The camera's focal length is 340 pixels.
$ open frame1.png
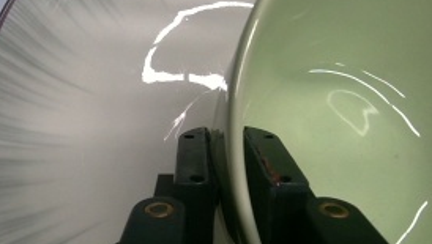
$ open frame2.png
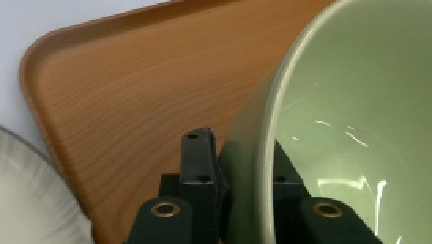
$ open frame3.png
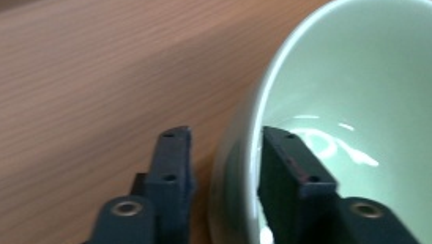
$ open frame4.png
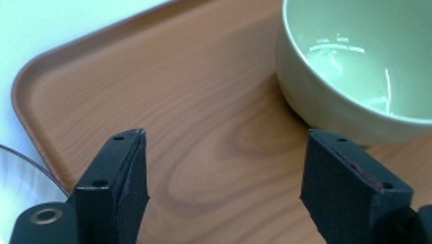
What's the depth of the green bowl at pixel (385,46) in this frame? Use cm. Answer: 25.5 cm
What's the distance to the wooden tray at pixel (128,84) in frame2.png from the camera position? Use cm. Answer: 21.8 cm
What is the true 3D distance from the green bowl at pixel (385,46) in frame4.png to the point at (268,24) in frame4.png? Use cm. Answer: 8.7 cm
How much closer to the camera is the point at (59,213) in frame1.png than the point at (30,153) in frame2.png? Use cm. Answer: 5.3 cm
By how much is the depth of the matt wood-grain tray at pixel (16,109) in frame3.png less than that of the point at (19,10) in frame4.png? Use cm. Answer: 13.5 cm
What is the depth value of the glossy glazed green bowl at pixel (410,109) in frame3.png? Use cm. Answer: 13.5 cm
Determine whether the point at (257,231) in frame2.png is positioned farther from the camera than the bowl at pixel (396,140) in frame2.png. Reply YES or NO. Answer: NO
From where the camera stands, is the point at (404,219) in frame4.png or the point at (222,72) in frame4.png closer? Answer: The point at (404,219) in frame4.png
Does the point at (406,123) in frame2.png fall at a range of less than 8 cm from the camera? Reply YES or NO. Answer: NO
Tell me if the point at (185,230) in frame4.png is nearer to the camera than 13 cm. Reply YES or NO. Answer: NO
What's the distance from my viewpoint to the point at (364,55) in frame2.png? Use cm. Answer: 12.0 cm
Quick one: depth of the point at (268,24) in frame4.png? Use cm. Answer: 28.3 cm
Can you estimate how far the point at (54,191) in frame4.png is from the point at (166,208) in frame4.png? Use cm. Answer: 6.1 cm
